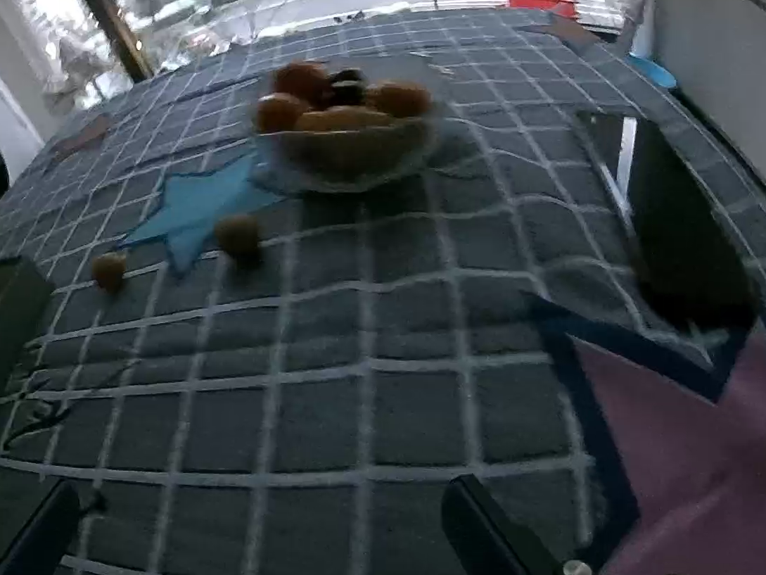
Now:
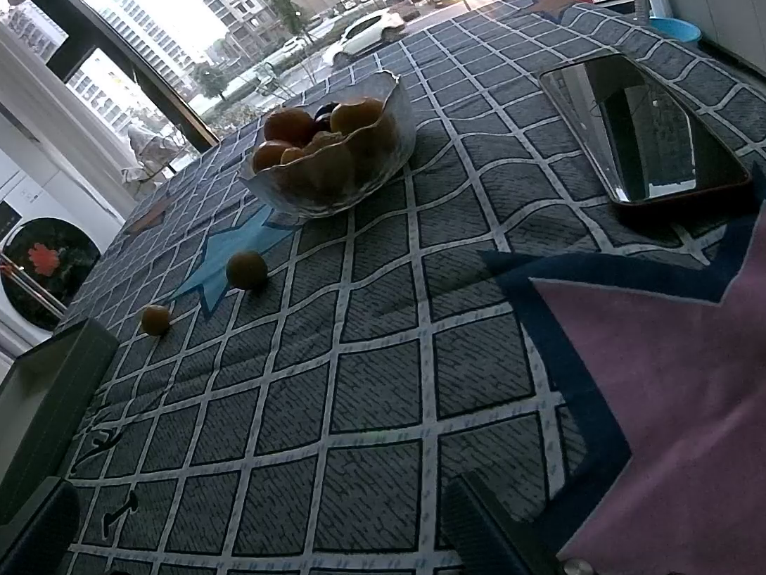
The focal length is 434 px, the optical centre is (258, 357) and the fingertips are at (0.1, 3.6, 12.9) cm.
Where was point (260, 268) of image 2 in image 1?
[253, 237]
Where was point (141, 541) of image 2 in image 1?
[121, 556]
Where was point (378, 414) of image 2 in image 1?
[419, 448]
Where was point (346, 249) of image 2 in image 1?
[360, 240]
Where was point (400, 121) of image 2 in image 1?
[440, 118]
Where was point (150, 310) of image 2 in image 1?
[102, 257]
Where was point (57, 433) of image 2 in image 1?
out of view
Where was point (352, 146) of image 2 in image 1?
[396, 134]
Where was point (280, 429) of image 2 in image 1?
[299, 445]
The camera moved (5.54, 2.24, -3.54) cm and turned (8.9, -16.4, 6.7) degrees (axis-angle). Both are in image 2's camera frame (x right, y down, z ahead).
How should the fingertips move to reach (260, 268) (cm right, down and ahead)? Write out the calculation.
In image 1: (253, 237)
Lens distortion: small
With the camera's turn undone = (253, 237) rotated by (-8.9, 16.4, -6.7) degrees = (368, 299)
Parallax in x = 368 - 260 = 108 px
Pixels from centre = 368 - 258 = 110 px
Depth = (focal length * move right - pixels from centre * move ahead) / parallax = (434 * 5.54 - 110 * (-3.54)) / 108 = (2404.36 - (-389.4)) / 108 = 2793.76 / 108 = 25.9 cm
Right of the camera = (x - centre x) * depth / focal length = (260 - 258) * 25.9 / 434 = 0.1 cm
Down from the camera = (y - centre y) * depth / focal length = (268 - 357) * 25.9 / 434 = -5.3 cm
From the fingertips = (right, down, depth) - fingertips = (0.1, -5.3, 25.9) - (0.1, 3.6, 12.9) = (0.0, -8.9, 13.0) cm
Is that point where the fingertips would close? no
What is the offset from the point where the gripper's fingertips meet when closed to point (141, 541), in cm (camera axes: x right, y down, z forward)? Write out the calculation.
In image 1: (121, 556)
Lens distortion: large, but it mostly cancels out here
With the camera's turn undone = (121, 556) rotated by (-8.9, 16.4, -6.7) degrees = (272, 642)
Parallax in x = 272 - 141 = 131 px
Pixels from centre = 272 - 258 = 14 px
Depth = (focal length * move right - pixels from centre * move ahead) / parallax = (434 * 5.54 - 14 * (-3.54)) / 131 = (2404.36 - (-49.56)) / 131 = 2453.92 / 131 = 18.7 cm
Right of the camera: about -5.6 cm
Down from the camera: about 8.7 cm
From the fingertips = (right, down, depth) - fingertips = (-5.6, 8.7, 18.7) - (0.1, 3.6, 12.9) = (-5.7, 5.1, 5.8) cm
Is that point where the fingertips would close? no
